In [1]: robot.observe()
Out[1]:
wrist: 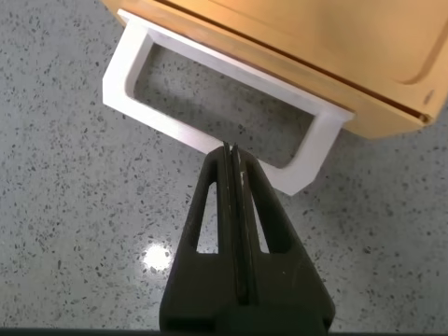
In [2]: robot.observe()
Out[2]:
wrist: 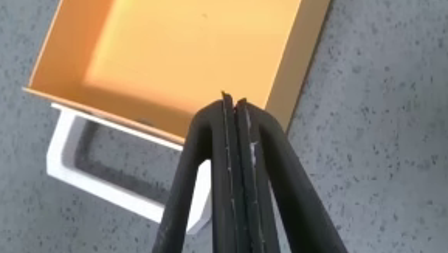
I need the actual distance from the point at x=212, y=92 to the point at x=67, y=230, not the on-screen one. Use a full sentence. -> The vector from the point at x=212, y=92 to the point at x=67, y=230 has a length of 6.6in.
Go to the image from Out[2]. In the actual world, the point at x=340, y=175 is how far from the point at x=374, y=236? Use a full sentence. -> From the point at x=340, y=175 to the point at x=374, y=236 it is 1.8in.
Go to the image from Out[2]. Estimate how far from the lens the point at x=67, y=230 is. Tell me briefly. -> Measured from the camera, the point at x=67, y=230 is 16.2in away.
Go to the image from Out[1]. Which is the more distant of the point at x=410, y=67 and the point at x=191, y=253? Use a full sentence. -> Of the two, the point at x=410, y=67 and the point at x=191, y=253, the farther is the point at x=410, y=67.
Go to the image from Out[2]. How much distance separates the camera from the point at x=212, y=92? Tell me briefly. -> From the lens, the point at x=212, y=92 is about 15.5in away.
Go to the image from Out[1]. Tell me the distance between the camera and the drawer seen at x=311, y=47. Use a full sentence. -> Measured from the camera, the drawer seen at x=311, y=47 is 5.8in away.
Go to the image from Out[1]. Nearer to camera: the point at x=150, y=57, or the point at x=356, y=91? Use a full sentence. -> In the depth comparison of the point at x=150, y=57 and the point at x=356, y=91, the closer one is the point at x=356, y=91.
